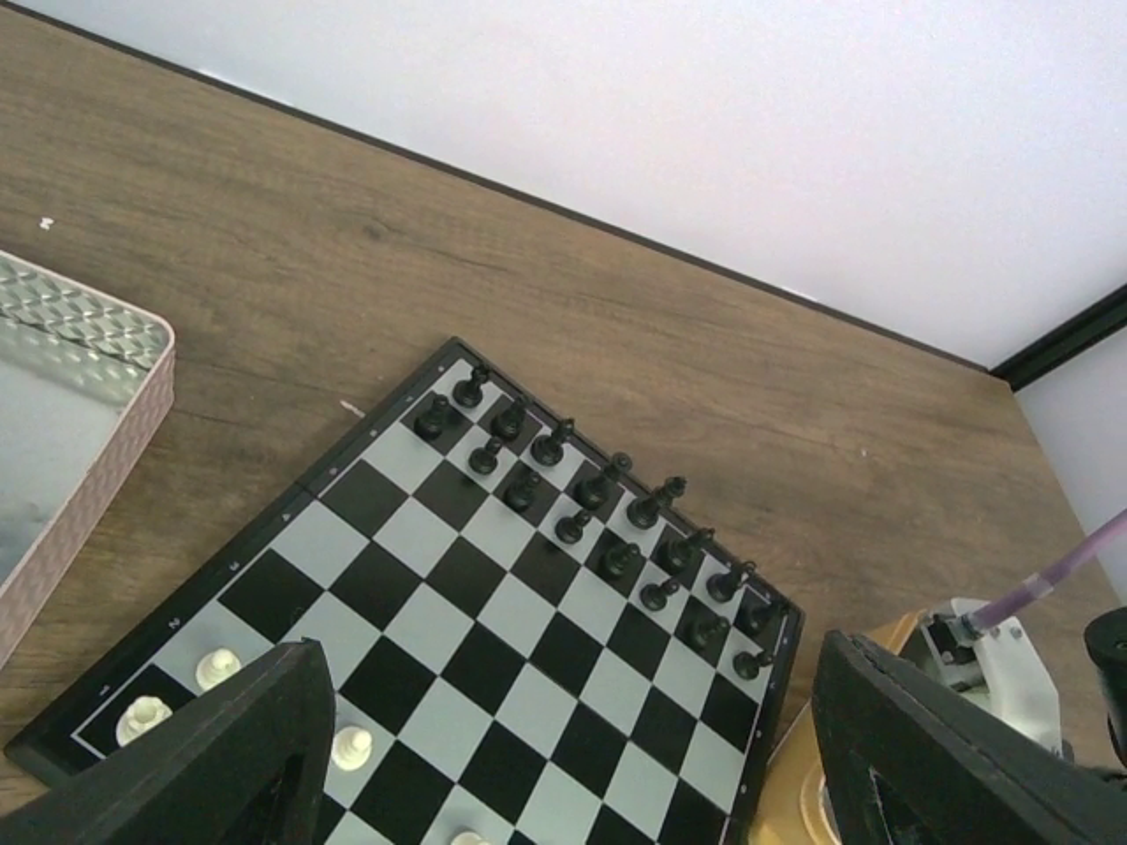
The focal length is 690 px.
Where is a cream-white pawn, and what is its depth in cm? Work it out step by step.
Position in the image: (217, 661)
Edge pixels: (196, 679), (236, 654)
Apparent span = sqrt((236 - 196)^2 + (679 - 654)^2) = 47 px
Actual span ≈ 1.9 cm
Depth = focal length * actual span / apparent span = 690 * 1.9 / 47 = 27.9 cm
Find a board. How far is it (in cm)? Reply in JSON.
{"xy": [537, 708], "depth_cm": 32.2}
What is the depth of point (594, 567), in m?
0.379
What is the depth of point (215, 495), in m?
0.323
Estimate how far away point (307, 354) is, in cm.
38.7
